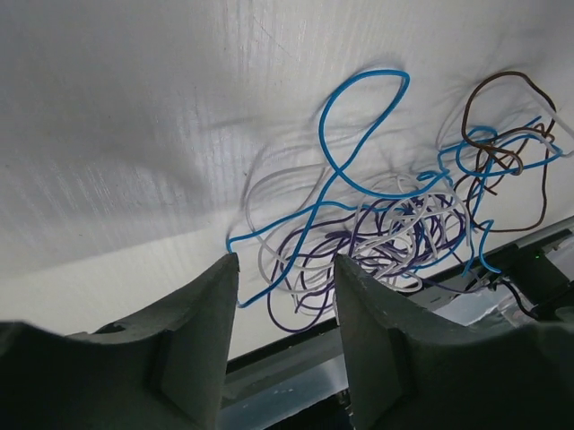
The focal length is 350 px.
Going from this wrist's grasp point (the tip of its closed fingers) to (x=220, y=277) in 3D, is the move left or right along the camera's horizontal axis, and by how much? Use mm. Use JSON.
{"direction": "left", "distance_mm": 20}

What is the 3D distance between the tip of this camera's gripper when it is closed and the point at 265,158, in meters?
0.04

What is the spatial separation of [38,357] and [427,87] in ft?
0.53

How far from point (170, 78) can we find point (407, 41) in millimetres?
86

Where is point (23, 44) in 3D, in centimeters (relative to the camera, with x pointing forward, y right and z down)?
(8.0, -6.1, -4.1)

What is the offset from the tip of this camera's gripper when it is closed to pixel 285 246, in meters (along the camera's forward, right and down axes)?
(0.056, 0.000, -0.002)

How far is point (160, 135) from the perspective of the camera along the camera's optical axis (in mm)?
114

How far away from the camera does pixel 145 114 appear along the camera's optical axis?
0.11 metres

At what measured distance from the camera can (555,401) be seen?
30 mm

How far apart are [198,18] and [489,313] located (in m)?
1.12

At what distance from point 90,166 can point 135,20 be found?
4.8 cm

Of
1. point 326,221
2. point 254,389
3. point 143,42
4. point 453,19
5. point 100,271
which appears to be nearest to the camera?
point 143,42

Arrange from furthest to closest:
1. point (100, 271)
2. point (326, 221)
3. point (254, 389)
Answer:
point (254, 389) > point (326, 221) > point (100, 271)

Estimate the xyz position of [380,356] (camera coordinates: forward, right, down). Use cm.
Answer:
(7.2, 1.9, 2.8)

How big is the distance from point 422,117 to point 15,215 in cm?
16.9

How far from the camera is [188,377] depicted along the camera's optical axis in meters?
0.08

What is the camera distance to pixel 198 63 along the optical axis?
0.10m

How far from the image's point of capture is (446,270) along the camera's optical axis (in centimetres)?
42.8

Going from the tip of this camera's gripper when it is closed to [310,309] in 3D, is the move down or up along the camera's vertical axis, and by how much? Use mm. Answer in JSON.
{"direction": "down", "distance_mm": 61}

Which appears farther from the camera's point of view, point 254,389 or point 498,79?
point 254,389

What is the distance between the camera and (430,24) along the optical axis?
0.418 ft

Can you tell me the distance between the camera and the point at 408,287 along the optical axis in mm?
404

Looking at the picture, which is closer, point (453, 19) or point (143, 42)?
point (143, 42)

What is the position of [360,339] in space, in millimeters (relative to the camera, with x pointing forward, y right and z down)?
(92, 19, 31)

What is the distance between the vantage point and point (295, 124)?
0.14 m

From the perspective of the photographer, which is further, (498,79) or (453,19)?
(498,79)

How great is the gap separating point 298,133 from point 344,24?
0.139 feet
